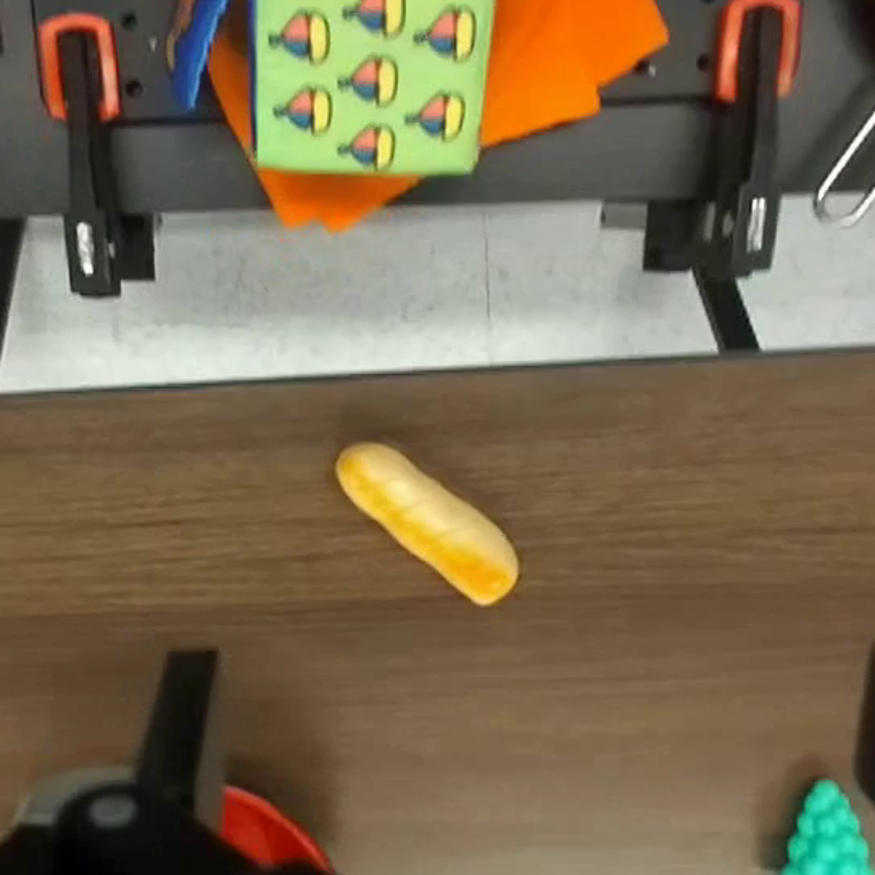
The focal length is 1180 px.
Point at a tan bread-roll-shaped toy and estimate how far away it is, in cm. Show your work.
Position in the image: (418, 510)
Opposite edges: (343, 452), (512, 586)
Size in the image = sqrt((512 - 343)**2 + (586 - 452)**2) = 216 px
Physical size ~ 9.7 cm
Depth = focal length * physical size / size in the image = 1180 * 9.7 / 216 = 53.0 cm
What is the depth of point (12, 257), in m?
1.054
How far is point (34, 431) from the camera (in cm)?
53.5
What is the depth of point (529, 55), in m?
0.464
